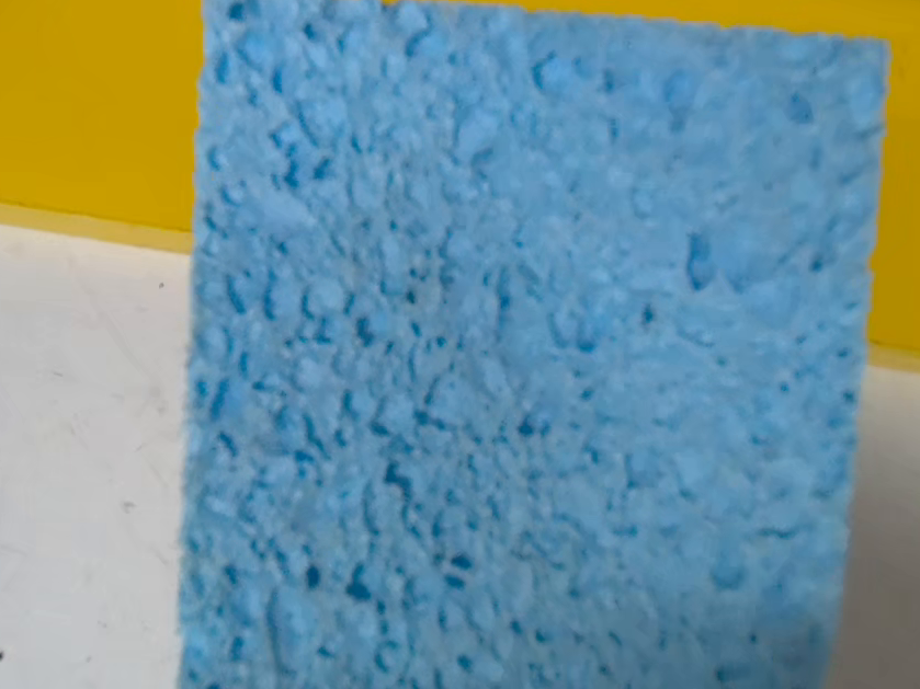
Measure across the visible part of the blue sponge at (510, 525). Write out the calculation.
Actual span ≈ 7.0 cm
Edges: (186, 500), (842, 552)
Apparent span = √((842 − 186)² + (552 − 500)²) = 658 px
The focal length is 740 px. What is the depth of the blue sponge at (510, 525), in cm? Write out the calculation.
Distance from the camera = focal length × actual span ÷ apparent span = 740 × 7.0 ÷ 658 = 7.9 cm
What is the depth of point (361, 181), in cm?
8.0
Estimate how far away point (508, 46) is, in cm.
7.9
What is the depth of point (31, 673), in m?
0.156
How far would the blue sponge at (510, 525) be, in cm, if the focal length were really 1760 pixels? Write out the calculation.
Distance from the camera = focal length × actual span ÷ apparent span = 1760 × 7.0 ÷ 658 = 18.7 cm
